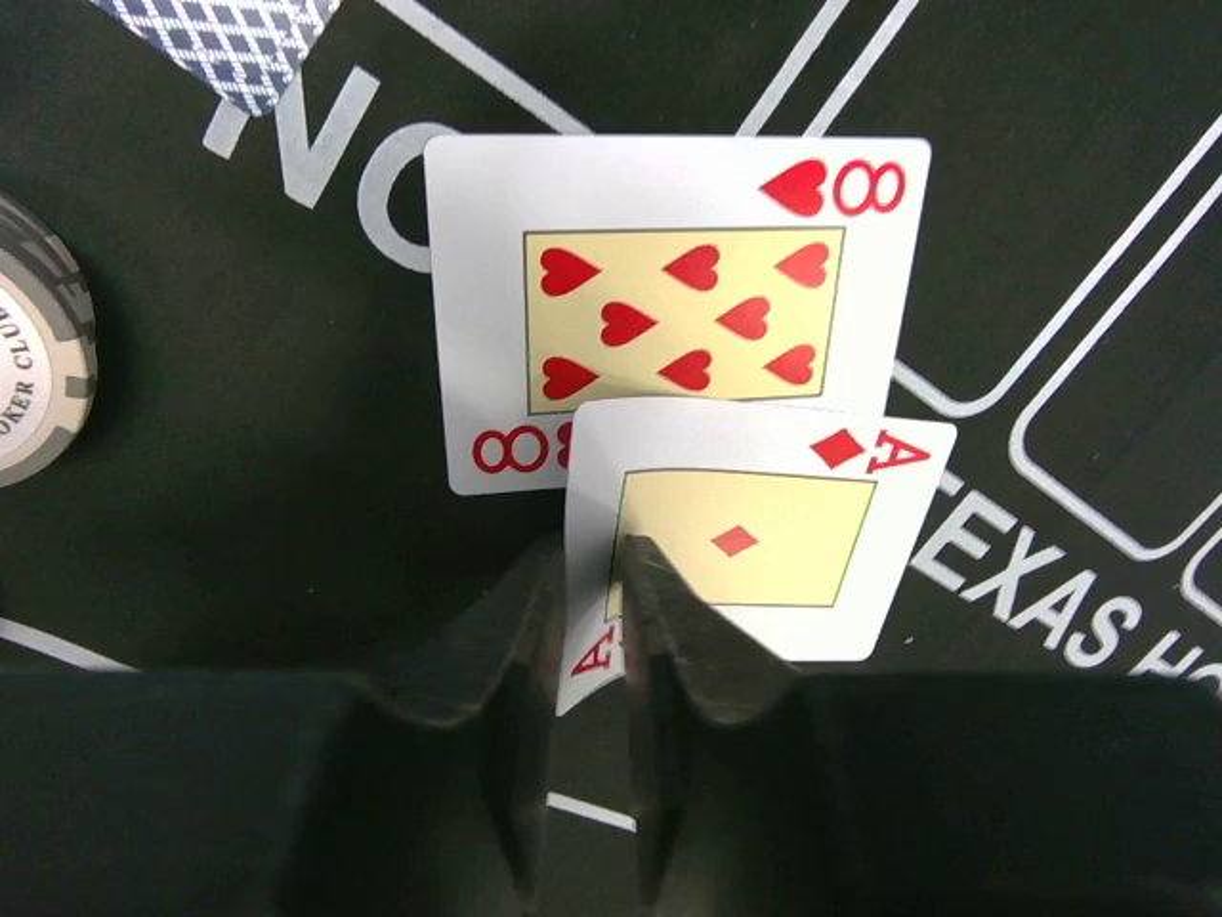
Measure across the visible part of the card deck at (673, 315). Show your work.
True size: about 8.7 cm
Edges: (438, 315), (900, 315)
Size in pixels = 900 - 438 = 462 px
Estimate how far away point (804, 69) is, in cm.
12.2
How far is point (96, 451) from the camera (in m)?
0.124
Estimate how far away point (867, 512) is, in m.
0.163
